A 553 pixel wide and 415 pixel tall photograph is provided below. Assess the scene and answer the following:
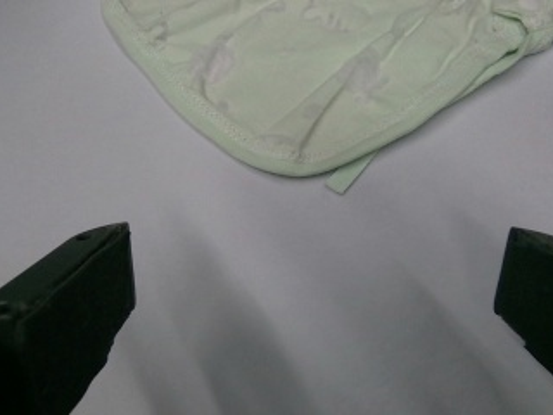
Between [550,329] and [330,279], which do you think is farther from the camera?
[330,279]

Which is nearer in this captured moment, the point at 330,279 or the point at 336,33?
the point at 330,279

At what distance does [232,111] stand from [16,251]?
0.097 metres

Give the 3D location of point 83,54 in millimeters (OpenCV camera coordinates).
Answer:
(-96, -76, 186)

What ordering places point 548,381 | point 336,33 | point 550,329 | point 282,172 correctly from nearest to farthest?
point 550,329, point 548,381, point 282,172, point 336,33

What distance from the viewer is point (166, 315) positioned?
119 millimetres

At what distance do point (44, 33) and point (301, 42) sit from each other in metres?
0.138

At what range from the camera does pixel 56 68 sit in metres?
0.183

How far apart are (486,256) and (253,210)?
0.256 feet

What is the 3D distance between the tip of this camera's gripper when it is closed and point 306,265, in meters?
0.016

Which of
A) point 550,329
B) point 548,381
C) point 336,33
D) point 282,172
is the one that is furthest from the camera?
point 336,33

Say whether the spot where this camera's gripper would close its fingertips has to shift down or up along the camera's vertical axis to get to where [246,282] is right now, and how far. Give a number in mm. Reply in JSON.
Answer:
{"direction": "down", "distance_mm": 18}

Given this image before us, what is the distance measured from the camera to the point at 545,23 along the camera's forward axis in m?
0.156

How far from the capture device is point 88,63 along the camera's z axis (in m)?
0.182

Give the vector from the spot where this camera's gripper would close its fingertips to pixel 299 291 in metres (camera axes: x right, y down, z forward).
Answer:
(-0.001, 0.020, 0.007)

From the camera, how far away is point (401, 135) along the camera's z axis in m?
0.140

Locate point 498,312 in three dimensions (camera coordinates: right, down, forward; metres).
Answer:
(0.059, 0.028, 0.100)

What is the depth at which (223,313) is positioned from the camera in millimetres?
118

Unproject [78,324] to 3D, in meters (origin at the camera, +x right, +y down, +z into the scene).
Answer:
(-0.034, 0.020, 0.064)

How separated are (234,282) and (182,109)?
0.079 metres

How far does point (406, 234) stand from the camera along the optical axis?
12.5 cm

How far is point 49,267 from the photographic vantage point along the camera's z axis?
65 millimetres

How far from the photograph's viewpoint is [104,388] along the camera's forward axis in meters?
0.111

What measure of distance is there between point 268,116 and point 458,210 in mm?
79

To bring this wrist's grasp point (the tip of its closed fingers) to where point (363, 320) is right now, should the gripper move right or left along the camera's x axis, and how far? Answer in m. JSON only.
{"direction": "right", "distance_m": 0.018}

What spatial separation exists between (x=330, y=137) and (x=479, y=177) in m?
0.055

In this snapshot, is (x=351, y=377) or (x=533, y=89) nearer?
(x=351, y=377)
